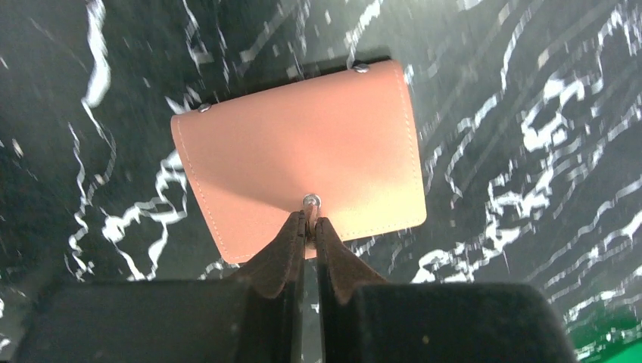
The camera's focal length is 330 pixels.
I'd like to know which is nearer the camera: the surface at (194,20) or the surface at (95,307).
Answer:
surface at (95,307)
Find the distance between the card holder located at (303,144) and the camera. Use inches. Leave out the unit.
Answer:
5.4
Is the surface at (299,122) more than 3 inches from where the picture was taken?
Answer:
Yes
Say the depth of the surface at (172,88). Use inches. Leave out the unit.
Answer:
5.9
